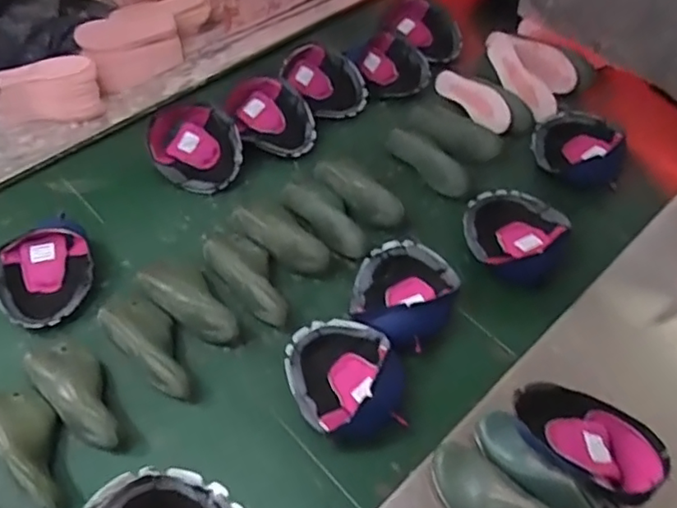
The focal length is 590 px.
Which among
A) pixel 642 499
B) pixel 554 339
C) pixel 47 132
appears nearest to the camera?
pixel 642 499

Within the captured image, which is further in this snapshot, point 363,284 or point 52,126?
point 52,126

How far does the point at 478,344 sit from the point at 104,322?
522 mm

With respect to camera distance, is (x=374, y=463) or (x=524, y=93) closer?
(x=374, y=463)

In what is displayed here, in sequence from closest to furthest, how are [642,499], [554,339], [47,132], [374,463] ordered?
[642,499] → [374,463] → [554,339] → [47,132]

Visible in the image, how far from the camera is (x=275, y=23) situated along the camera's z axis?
1.24 metres

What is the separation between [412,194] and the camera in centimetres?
104.8

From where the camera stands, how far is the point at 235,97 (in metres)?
1.08

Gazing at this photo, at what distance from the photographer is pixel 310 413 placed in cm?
74.2

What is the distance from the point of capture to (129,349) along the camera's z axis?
0.79 m

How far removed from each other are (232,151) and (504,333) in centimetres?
54.1

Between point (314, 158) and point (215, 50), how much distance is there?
0.35 meters

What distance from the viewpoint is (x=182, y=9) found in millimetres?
1139

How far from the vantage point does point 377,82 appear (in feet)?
3.83

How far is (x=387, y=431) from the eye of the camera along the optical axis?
28.88 inches

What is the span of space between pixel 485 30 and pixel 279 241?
0.80 meters

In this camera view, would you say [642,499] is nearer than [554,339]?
Yes

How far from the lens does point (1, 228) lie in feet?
3.03

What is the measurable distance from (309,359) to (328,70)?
592 mm

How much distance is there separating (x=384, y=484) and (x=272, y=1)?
3.326 feet

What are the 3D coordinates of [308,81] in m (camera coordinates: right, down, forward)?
(-0.057, -0.326, 1.119)

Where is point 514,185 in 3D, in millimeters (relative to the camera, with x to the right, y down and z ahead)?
(318, -124, 1074)

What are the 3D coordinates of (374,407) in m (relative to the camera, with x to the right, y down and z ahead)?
(0.044, 0.187, 0.724)
